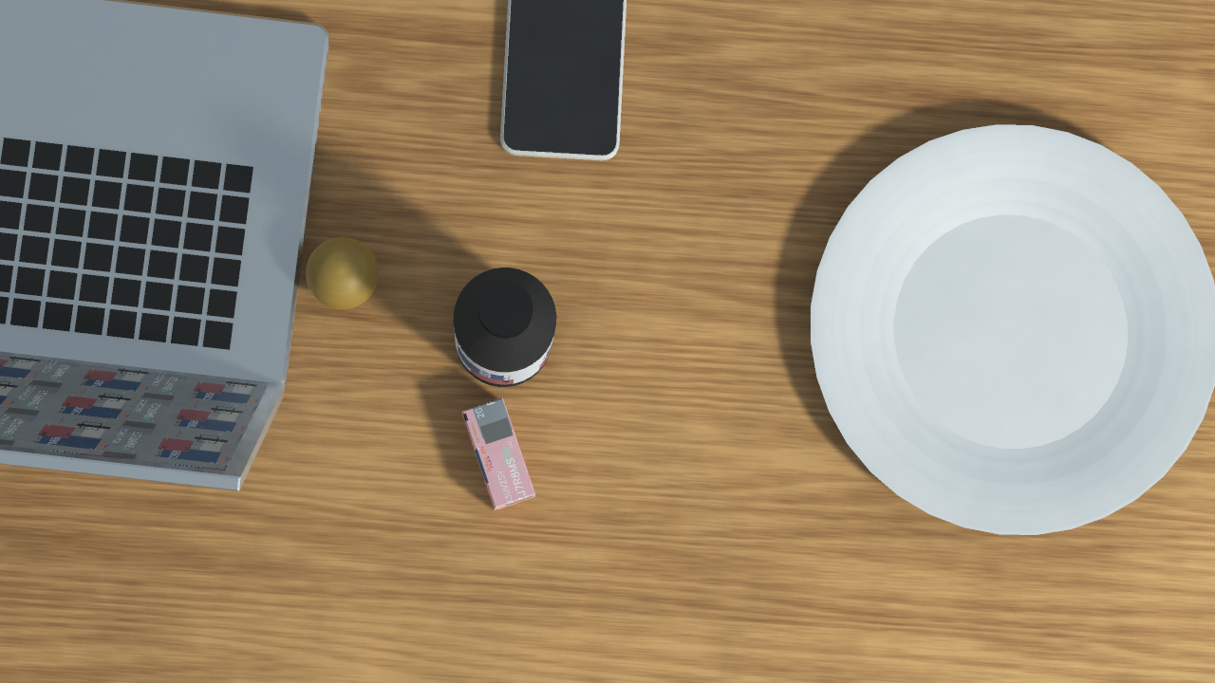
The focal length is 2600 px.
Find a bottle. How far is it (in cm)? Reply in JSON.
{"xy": [504, 326], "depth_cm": 142.5}
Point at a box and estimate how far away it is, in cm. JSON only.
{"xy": [498, 453], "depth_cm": 152.7}
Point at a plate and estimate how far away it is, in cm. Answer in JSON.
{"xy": [1015, 329], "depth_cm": 157.3}
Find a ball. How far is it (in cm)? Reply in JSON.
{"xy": [342, 273], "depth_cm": 151.8}
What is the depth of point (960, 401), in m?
1.566
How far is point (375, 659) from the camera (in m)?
1.534
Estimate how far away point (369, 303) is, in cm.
156.0
